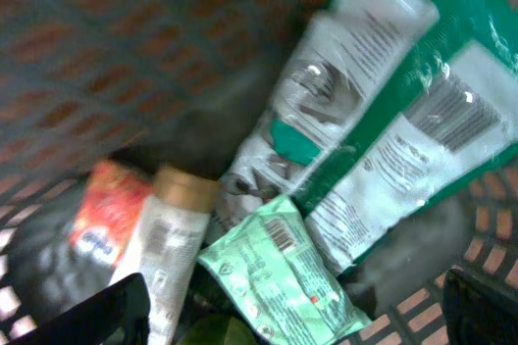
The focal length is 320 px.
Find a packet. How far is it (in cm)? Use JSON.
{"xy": [262, 261], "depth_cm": 24.0}
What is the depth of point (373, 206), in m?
0.217
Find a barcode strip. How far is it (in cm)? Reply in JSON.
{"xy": [449, 113], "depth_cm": 16.7}
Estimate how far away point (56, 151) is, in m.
0.204
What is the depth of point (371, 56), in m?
0.189
